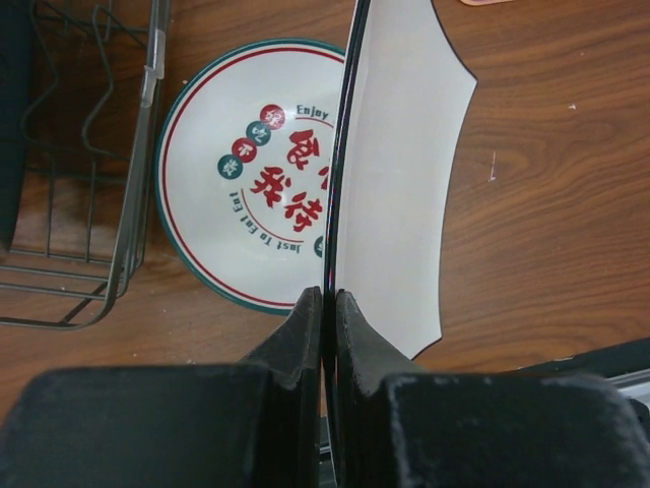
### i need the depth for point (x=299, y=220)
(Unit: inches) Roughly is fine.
12 inches

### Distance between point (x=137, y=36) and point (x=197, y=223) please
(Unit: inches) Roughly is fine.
6 inches

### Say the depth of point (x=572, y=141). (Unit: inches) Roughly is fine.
13 inches

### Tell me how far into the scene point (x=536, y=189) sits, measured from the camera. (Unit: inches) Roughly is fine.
13 inches

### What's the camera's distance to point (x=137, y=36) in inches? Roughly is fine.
12 inches

